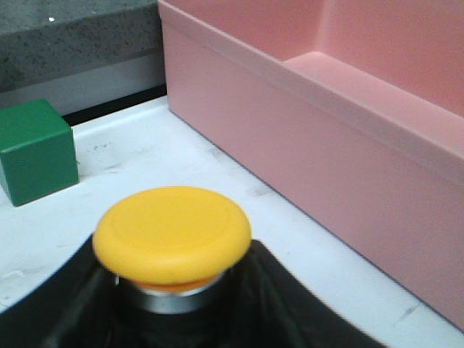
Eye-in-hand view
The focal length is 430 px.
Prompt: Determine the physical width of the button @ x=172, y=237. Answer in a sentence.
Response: The estimated width of the button @ x=172, y=237 is 3.7 centimeters.

